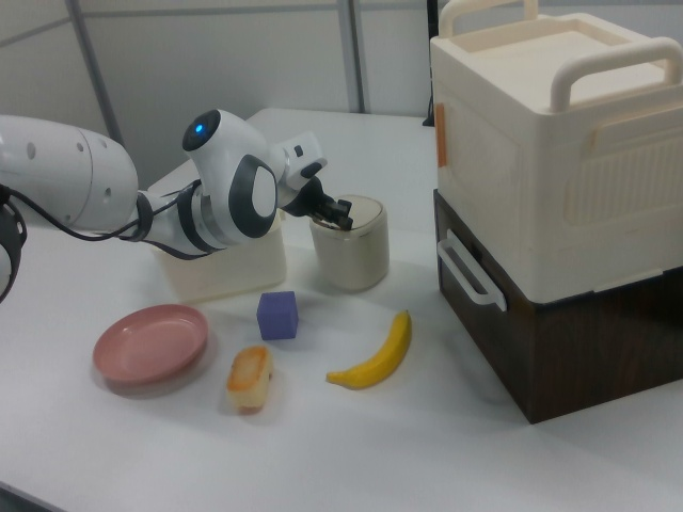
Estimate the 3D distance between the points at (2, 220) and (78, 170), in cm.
10.1
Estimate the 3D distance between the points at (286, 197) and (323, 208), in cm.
8.6
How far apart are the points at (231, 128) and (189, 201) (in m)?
0.113
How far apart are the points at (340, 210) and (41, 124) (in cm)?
50.4
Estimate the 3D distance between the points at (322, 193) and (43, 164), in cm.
48.3
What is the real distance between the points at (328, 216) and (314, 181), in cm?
8.1
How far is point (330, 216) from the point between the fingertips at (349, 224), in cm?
7.0
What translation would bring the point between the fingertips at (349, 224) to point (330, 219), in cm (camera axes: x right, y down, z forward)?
-3.3, -0.6, -6.6
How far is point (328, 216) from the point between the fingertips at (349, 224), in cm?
8.2
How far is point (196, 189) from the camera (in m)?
0.880
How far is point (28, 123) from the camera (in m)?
0.613
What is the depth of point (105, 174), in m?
0.653
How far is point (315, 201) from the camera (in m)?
1.008
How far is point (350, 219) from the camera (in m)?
1.116
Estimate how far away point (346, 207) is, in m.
1.032
